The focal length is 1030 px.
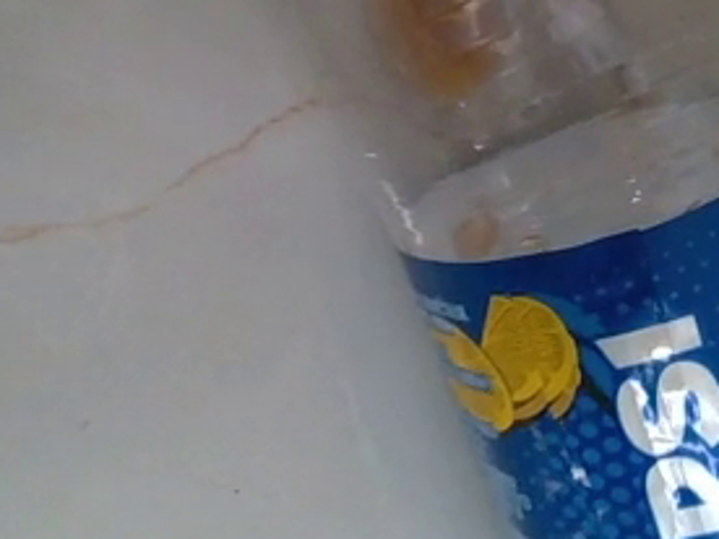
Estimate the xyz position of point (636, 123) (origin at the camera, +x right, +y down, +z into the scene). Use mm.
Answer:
(33, -18, 122)

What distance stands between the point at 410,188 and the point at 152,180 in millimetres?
41

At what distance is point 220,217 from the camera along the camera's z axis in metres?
0.156

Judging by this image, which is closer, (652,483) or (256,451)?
(652,483)

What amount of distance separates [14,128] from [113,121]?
14mm

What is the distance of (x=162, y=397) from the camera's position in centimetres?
15.7

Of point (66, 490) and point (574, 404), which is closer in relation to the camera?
point (574, 404)

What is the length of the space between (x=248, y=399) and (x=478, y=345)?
0.148 feet

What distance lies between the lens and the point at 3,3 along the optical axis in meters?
0.139

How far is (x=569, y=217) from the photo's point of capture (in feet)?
0.392

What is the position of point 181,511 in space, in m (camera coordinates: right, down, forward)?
(-0.027, 0.036, 0.161)

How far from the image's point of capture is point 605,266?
0.392 feet

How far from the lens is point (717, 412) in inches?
4.90

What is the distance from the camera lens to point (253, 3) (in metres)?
0.152

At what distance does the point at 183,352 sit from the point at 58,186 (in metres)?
0.031

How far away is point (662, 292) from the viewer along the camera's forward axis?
4.72 inches

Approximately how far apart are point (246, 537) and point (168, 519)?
0.043 feet

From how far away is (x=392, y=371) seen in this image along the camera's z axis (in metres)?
0.171

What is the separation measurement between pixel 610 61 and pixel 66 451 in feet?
0.310

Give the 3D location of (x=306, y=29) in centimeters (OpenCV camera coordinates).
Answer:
(-0.8, -3.7, 15.6)
